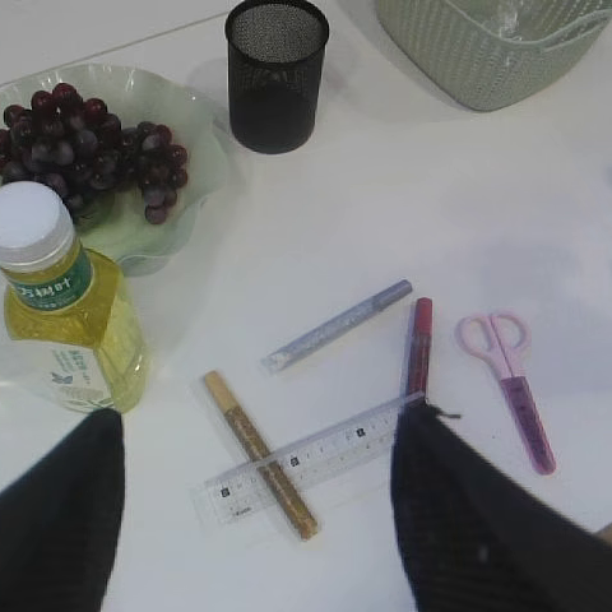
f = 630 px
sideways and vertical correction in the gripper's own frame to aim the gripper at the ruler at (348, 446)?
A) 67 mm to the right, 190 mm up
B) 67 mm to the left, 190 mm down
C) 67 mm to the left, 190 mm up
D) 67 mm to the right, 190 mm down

D

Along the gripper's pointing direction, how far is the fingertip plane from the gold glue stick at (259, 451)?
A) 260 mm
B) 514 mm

A

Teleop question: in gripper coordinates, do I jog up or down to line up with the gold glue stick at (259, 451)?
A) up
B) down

B

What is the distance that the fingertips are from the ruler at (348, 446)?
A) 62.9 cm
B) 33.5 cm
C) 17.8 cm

B

